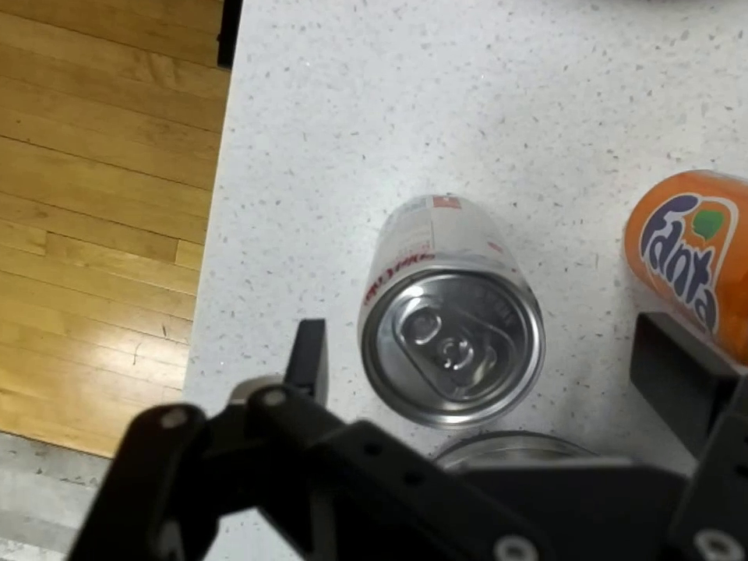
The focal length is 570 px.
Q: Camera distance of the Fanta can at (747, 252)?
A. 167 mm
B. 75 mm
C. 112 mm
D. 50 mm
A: A
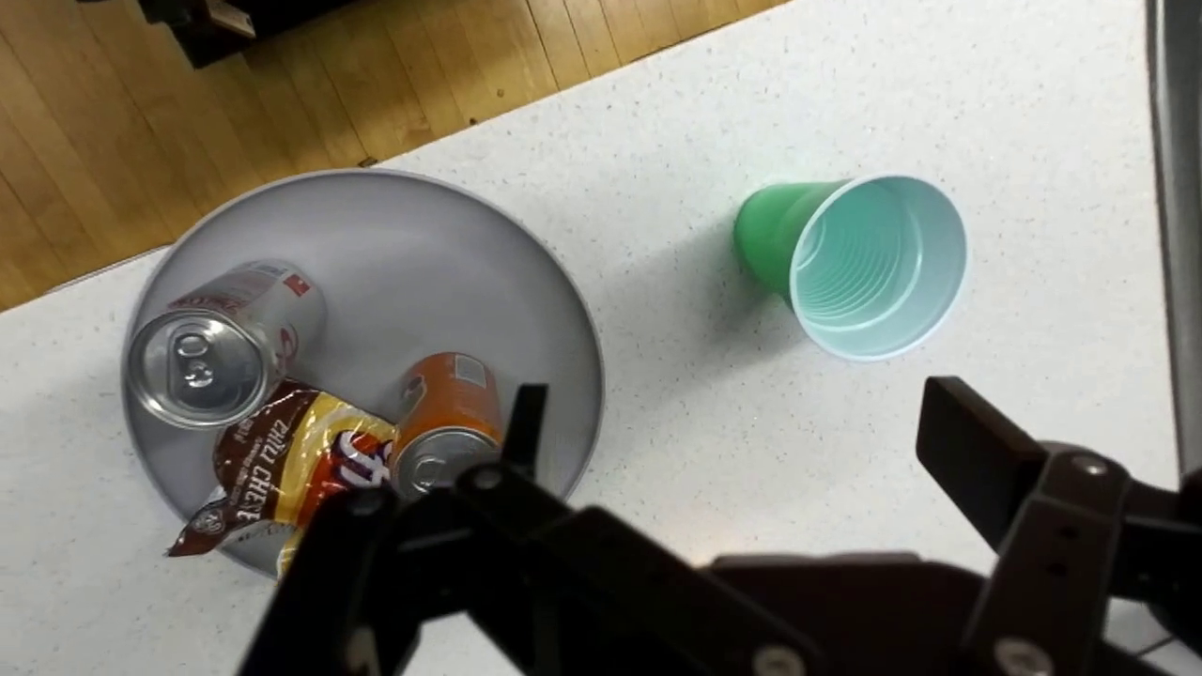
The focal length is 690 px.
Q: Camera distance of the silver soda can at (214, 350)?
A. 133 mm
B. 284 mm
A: B
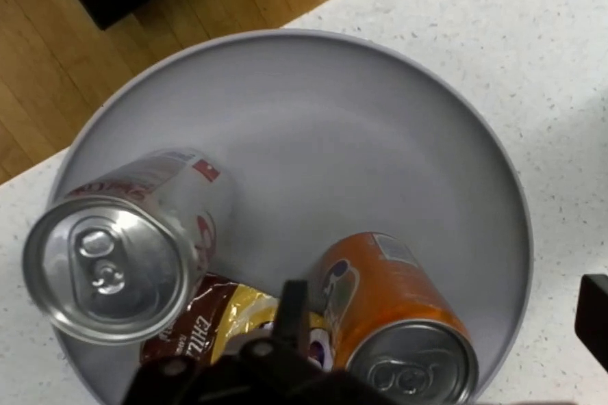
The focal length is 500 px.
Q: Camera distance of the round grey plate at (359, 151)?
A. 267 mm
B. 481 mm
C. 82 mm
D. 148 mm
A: A
